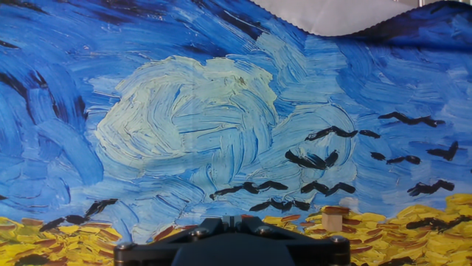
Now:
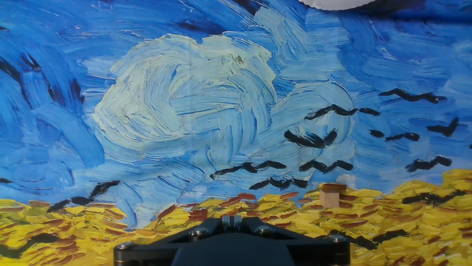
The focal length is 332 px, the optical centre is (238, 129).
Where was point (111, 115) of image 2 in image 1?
[113, 132]
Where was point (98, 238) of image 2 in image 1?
[90, 260]
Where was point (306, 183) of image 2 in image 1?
[308, 206]
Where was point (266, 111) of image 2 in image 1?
[267, 131]
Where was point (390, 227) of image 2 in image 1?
[395, 254]
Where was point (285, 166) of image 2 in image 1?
[286, 187]
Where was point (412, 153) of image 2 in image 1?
[414, 176]
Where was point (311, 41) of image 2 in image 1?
[310, 65]
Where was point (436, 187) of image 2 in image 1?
[440, 212]
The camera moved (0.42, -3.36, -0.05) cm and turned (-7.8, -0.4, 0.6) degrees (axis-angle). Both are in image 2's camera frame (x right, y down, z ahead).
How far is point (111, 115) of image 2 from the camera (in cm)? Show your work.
Same point in image 1: (113, 132)
Lens distortion: small
Without the rotation = (113, 132) rotated by (7.8, 0.4, -0.6) degrees = (114, 88)
Shift in y = 88 - 115 = -27 px
Pixels from centre = 88 - 129 = -41 px
Depth = (focal length * move down - pixels from centre * move ahead) / shift = (332 * (-3.36) - (-41) * (-0.05)) / (-27) = (-1115.52 - 2.05) / (-27) = -1117.57 / (-27) = 41.4 cm
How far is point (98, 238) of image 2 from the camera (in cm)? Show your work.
Same point in image 1: (90, 260)
Lens distortion: small
Without the rotation = (90, 260) rotated by (7.8, 0.4, -0.6) degrees = (100, 211)
Shift in y = 211 - 238 = -27 px
Pixels from centre = 211 - 129 = 82 px
Depth = (focal length * move down - pixels from centre * move ahead) / shift = (332 * (-3.36) - 82 * (-0.05)) / (-27) = (-1115.52 - (-4.1)) / (-27) = -1111.42 / (-27) = 41.2 cm
